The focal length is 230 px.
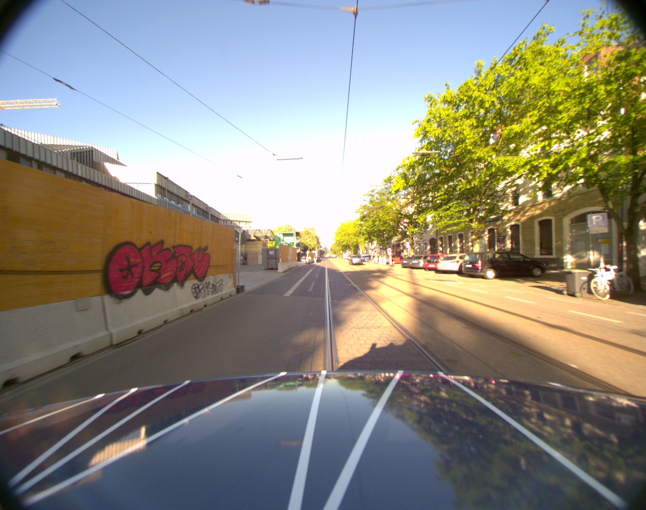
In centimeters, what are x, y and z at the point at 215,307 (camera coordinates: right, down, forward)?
(-401, 184, 836)

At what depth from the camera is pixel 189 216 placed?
48496 millimetres

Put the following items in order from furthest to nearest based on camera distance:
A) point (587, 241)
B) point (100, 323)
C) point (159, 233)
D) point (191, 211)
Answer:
point (191, 211), point (587, 241), point (159, 233), point (100, 323)

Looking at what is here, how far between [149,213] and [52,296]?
2.52m

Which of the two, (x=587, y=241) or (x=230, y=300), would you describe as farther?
(x=587, y=241)

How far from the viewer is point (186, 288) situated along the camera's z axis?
6962 mm

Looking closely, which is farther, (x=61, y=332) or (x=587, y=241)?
(x=587, y=241)

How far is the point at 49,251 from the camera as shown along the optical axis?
3534 millimetres

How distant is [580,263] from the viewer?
13.6 metres

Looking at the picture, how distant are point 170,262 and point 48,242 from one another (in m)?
2.74

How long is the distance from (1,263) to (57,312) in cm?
104

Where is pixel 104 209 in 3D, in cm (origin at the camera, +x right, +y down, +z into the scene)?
(-422, -92, 436)

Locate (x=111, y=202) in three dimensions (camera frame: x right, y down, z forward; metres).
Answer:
(-4.23, -1.10, 4.50)

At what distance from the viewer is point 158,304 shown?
577cm

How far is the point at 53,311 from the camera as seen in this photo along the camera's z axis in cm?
360

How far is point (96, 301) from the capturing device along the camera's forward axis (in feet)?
14.0

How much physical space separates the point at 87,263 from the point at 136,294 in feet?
4.16

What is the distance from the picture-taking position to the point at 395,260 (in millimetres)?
34257

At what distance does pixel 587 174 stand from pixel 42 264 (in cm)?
1360

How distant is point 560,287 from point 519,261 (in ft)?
11.8

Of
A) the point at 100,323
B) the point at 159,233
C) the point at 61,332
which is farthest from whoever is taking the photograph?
the point at 159,233

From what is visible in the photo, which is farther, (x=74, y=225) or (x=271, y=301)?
(x=271, y=301)

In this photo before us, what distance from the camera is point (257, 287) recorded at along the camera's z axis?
14009 mm
